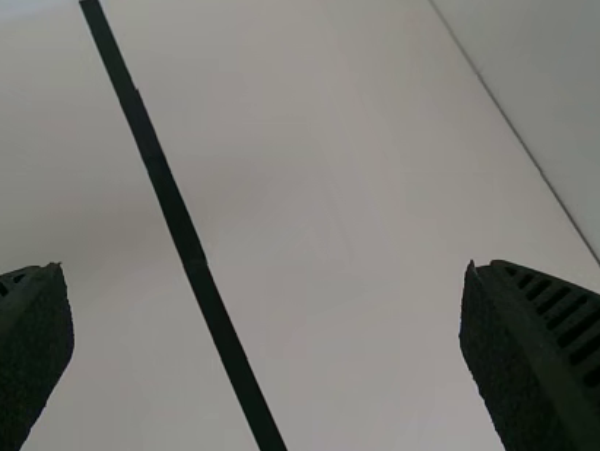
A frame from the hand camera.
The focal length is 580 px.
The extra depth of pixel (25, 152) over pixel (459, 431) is 7 cm.
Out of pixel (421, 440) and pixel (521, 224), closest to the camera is pixel (421, 440).
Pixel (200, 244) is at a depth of 47 cm.
